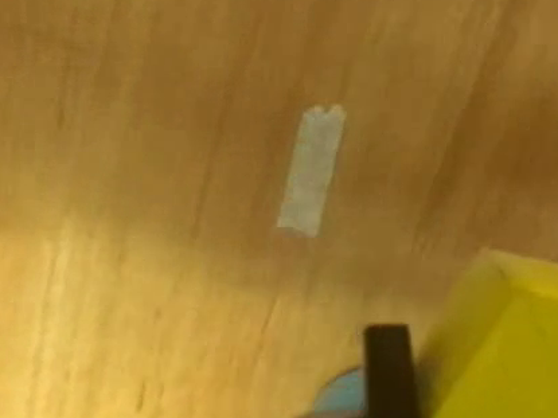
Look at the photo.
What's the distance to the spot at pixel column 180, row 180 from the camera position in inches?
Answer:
12.6
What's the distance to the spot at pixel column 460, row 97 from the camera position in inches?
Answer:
11.8
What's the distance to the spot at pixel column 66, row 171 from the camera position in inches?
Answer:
12.7
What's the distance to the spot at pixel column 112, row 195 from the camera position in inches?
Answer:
12.7
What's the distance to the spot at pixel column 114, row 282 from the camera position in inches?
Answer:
13.0
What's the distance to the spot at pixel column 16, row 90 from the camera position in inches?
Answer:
12.6
